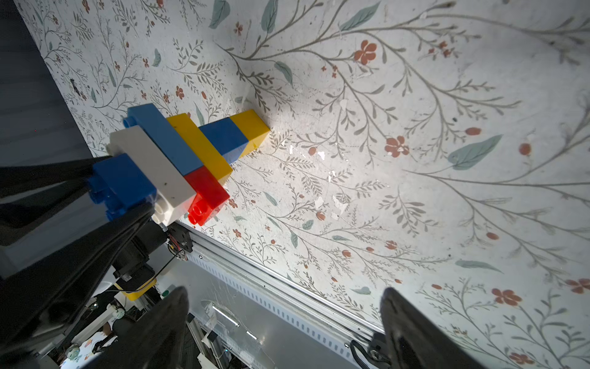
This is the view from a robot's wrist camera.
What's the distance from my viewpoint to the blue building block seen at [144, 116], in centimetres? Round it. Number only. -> 14
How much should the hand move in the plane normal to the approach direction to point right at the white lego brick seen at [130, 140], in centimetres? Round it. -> left: 9, up: 5
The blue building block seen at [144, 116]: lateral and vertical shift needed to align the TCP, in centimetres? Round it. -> left: 9, up: 6
